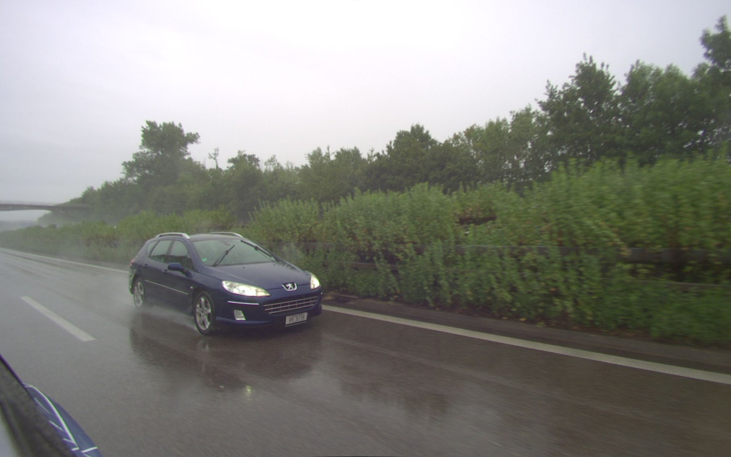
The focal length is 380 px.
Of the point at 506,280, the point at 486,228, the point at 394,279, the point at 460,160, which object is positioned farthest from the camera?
the point at 460,160

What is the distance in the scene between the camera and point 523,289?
19.5 feet

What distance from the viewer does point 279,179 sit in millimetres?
51607

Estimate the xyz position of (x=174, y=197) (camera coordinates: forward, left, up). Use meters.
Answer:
(66.81, 32.63, 5.01)

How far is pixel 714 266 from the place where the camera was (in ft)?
16.2

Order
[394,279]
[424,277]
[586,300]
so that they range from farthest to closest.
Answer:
[394,279] → [424,277] → [586,300]

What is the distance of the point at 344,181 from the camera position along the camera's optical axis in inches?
1563

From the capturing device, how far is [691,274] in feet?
16.5

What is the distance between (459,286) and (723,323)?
337 centimetres

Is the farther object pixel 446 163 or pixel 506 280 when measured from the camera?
pixel 446 163

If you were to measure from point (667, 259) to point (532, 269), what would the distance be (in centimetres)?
164

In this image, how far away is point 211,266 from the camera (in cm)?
704

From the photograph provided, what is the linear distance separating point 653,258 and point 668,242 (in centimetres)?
32

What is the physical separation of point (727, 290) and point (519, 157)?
27571 mm

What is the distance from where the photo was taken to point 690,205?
15.8ft

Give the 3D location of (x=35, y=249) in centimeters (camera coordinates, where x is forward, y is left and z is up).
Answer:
(3396, 2902, -196)

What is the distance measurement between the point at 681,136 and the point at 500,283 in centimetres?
2184

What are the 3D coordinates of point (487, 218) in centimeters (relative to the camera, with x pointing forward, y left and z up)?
(880, -296, 20)

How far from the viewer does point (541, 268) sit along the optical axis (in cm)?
586

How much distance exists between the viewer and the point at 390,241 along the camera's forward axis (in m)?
8.30

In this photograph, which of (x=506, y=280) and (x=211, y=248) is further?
(x=211, y=248)

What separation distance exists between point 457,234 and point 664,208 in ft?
10.0

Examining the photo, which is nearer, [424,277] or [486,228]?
[424,277]
